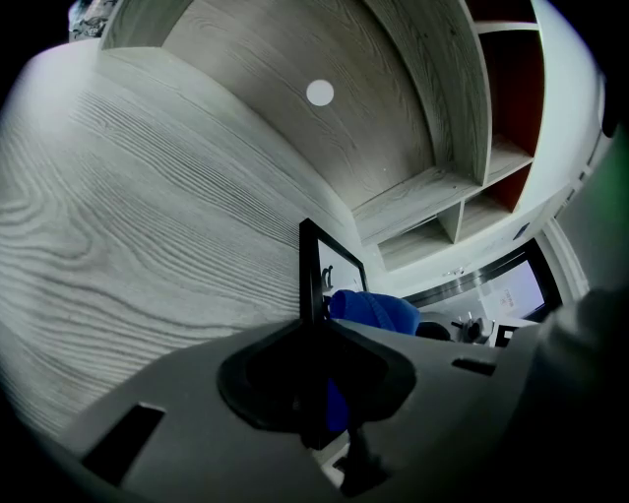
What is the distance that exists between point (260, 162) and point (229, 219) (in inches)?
4.00

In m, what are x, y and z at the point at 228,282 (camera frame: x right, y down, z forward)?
(-0.051, 0.019, 0.081)

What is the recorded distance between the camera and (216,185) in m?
0.10

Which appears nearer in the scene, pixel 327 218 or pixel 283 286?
pixel 283 286

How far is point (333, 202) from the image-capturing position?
0.33 meters

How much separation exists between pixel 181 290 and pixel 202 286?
0.037 feet

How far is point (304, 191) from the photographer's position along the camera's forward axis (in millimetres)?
224

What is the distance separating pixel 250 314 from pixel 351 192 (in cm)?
39.2

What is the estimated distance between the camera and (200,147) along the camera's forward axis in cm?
9.3

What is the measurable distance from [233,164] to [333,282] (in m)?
0.15

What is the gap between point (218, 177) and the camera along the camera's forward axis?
0.330 feet

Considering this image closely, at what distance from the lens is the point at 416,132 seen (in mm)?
244

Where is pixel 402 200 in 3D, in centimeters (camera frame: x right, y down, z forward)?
(22.8, -13.4, 34.5)

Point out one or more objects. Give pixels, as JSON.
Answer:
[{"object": "cloth", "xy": [375, 310]}, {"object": "round white disc", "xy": [320, 93]}]

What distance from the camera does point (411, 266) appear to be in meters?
0.53

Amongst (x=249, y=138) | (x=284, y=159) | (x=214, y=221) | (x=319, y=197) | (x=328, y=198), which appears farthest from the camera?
(x=328, y=198)

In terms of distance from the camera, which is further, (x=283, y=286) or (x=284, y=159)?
(x=284, y=159)

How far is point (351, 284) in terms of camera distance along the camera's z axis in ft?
0.59
